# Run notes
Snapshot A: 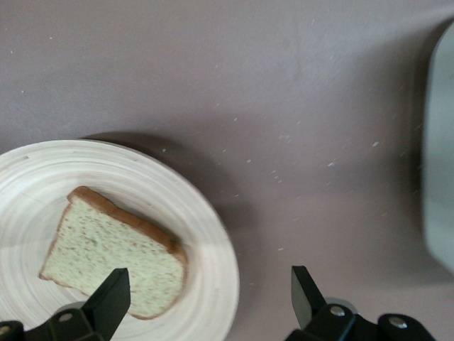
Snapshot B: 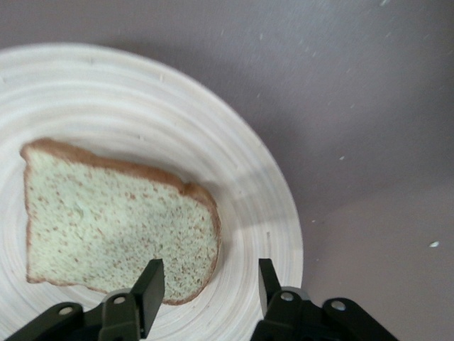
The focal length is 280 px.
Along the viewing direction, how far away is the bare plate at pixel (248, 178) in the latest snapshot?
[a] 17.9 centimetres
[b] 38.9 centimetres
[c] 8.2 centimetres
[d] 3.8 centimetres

[a] 17.9 centimetres

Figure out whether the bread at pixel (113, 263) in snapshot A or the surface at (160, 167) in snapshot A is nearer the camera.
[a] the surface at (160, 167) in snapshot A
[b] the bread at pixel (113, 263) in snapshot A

[a] the surface at (160, 167) in snapshot A

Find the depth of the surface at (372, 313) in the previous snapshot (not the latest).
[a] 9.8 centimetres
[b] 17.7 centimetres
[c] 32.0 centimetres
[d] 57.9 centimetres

[c] 32.0 centimetres

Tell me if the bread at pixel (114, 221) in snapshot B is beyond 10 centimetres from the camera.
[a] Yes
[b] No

[a] Yes

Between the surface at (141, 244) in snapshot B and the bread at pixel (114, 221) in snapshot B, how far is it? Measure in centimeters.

2.5 centimetres

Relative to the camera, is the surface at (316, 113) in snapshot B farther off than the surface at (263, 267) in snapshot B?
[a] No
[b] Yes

[b] Yes

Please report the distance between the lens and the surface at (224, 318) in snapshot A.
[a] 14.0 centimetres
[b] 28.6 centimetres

[b] 28.6 centimetres

